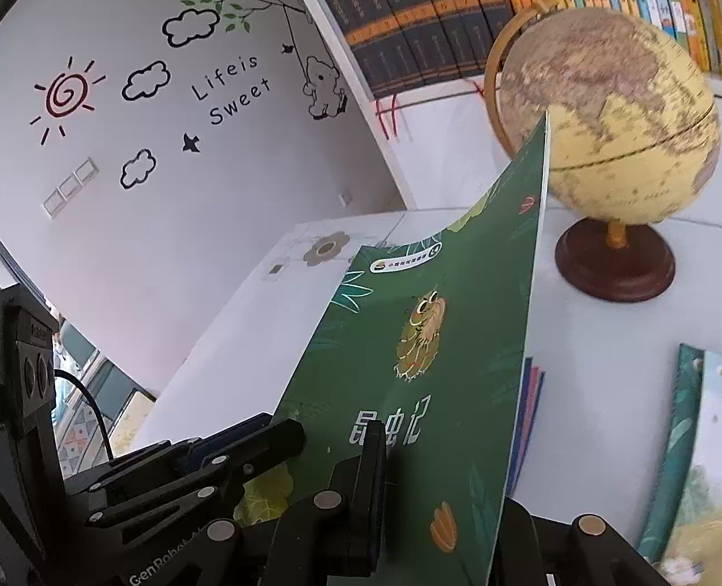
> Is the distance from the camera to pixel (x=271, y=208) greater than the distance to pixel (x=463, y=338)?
yep
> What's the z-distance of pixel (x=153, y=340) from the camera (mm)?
1232 mm
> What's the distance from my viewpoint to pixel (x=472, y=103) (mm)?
366 mm
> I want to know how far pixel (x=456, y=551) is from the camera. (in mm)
65 mm
